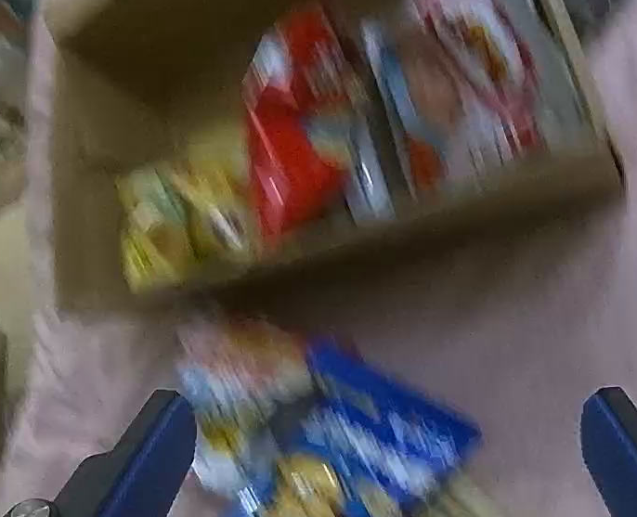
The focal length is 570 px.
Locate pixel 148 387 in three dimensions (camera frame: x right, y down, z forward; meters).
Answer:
(-0.108, 0.080, 0.342)

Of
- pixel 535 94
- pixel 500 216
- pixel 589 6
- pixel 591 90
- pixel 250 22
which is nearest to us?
pixel 591 90

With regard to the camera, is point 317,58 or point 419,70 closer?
point 317,58

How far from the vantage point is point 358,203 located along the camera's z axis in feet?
0.782

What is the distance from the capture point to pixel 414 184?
25.9 cm

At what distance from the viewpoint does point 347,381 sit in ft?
0.719

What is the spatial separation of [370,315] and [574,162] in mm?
134

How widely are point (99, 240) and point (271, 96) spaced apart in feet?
0.534

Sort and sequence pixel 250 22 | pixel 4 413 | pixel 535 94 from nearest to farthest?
pixel 535 94 → pixel 250 22 → pixel 4 413

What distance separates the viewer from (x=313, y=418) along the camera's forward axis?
217 mm

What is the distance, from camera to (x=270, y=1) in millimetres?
331

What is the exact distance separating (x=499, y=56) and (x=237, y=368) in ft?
0.547

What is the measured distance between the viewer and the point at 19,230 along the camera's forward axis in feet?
6.448

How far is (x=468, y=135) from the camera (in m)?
0.223

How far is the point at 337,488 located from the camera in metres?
0.202

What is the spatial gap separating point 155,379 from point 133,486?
26.6 centimetres

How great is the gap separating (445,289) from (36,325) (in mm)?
403

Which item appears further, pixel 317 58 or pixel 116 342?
pixel 116 342

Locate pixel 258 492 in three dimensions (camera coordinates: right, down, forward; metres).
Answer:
(-0.026, 0.094, 0.218)

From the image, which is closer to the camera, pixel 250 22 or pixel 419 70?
pixel 419 70

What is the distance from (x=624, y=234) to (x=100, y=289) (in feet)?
0.901

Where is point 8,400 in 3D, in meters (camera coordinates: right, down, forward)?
(-0.941, 0.424, 1.508)

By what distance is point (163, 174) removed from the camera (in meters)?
0.287
